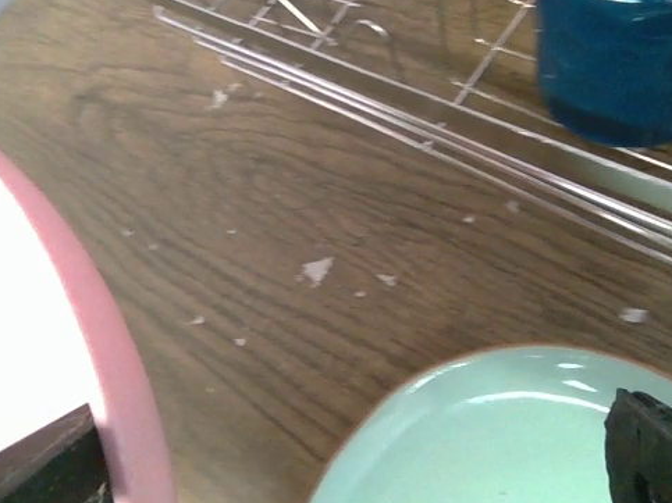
more distant of the mug at (650,20) / the mint-green plate at (511,464) = The mint-green plate
closer one (point (219,104), point (614,473)) = Point (614,473)
range to point (231,314) = 0.319m
line length the mug at (650,20) to the mint-green plate at (511,464) = 0.167m
